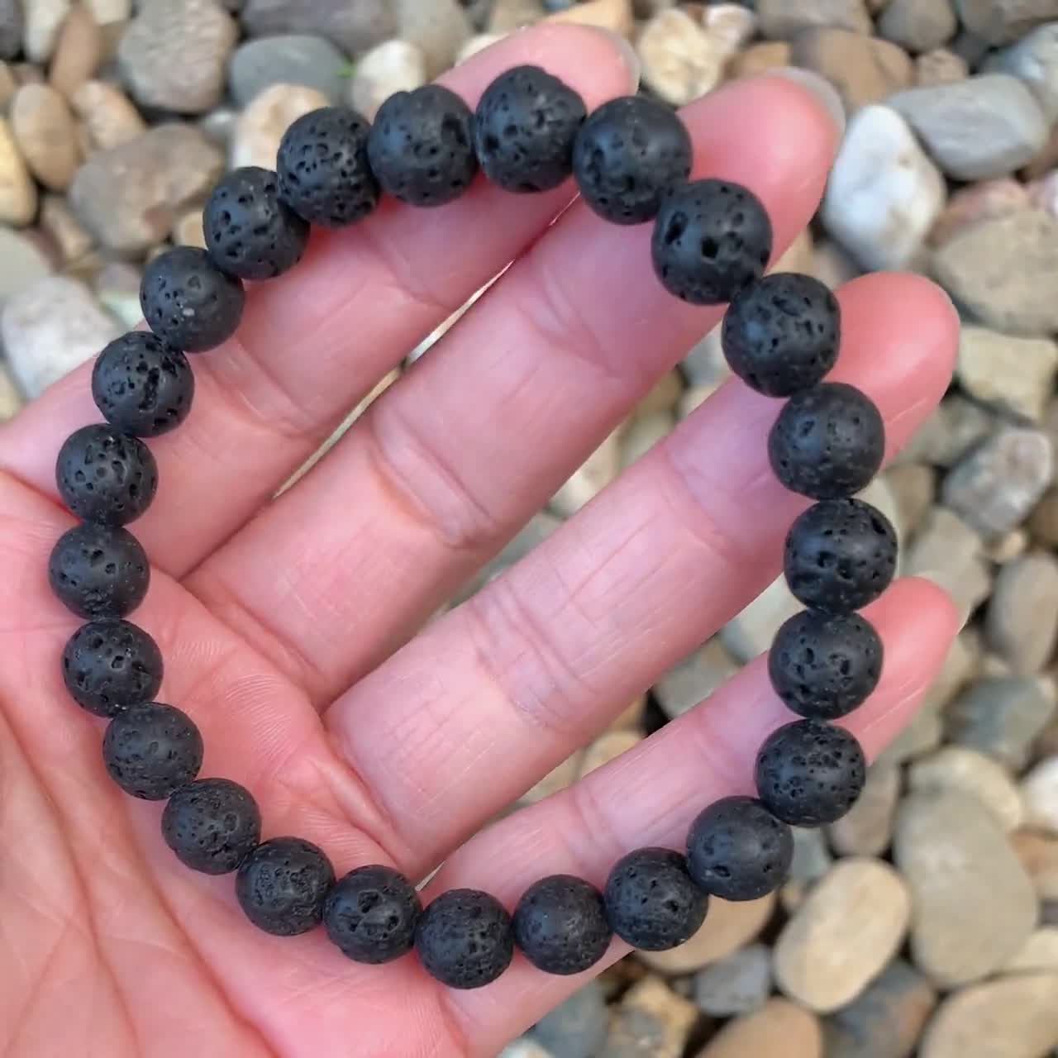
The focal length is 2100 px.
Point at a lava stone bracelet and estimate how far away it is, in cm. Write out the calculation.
Location: (798, 454)
Endpoints: (487, 92), (499, 968)
Size in pixels = sqrt((499 - 487)**2 + (968 - 92)**2) = 876 px
Physical size ~ 6.0 cm
Distance from the camera = focal length * physical size / size in pixels = 2100 * 6.0 / 876 = 14.4 cm
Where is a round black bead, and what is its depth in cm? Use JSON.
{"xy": [631, 158], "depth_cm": 13.9}
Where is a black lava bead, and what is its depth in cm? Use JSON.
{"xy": [527, 129], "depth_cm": 13.9}
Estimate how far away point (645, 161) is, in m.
0.139
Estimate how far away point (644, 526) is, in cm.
14.8
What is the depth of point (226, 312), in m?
0.149
